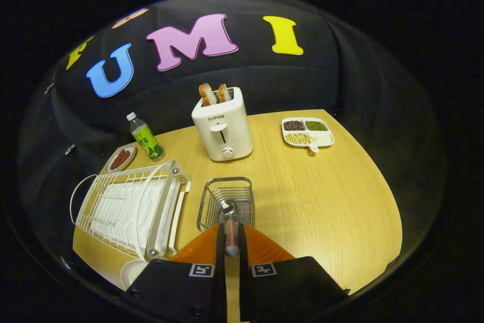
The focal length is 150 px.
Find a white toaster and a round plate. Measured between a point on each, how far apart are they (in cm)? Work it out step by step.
White toaster: pixel (220, 119), depth ≈ 29.1 cm
Round plate: pixel (128, 147), depth ≈ 60.1 cm
Gap in the image plane ≈ 50.1 cm
Depth gap = 60.1 − 29.1 = 31.0 cm
Straight-line distance = √(gap in the image plane² + depth gap²) = √(50.1² + 31.0²) = 58.9 cm
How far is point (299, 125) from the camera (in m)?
0.415
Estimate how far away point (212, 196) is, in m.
0.240
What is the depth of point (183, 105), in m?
0.593
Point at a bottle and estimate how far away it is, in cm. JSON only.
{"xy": [142, 133], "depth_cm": 38.6}
